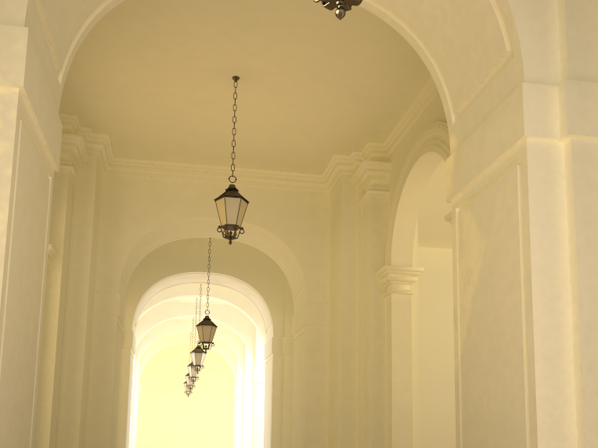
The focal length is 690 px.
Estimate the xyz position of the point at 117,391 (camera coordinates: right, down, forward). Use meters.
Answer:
(-3.62, 3.32, 13.30)

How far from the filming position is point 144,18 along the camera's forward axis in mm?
9219

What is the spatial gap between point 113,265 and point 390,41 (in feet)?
21.5

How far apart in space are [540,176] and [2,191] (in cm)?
377

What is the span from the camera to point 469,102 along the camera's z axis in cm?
645

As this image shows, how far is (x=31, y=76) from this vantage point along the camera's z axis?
16.1 feet

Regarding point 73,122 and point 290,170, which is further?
point 290,170

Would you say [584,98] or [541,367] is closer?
[541,367]

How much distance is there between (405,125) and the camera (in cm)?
1170

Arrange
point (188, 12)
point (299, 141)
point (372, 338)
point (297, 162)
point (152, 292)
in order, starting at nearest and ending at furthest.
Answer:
1. point (188, 12)
2. point (372, 338)
3. point (299, 141)
4. point (297, 162)
5. point (152, 292)

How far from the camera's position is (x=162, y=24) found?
934 centimetres

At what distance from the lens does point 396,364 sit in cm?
1116

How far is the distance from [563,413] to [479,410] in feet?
3.05

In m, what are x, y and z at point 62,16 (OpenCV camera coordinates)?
(-1.89, -1.63, 5.76)

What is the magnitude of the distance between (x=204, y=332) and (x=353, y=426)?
16.4 feet

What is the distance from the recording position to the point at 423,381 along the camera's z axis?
17955 millimetres

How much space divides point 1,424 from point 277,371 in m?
13.4

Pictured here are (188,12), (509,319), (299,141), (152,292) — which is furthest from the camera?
(152,292)

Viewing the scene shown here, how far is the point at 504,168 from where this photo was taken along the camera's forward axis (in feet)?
18.4

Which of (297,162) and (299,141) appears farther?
(297,162)

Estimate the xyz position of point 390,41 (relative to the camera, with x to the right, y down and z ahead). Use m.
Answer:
(1.21, -2.39, 9.65)

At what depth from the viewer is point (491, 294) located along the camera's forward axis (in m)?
5.57

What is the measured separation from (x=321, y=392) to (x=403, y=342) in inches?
95.4
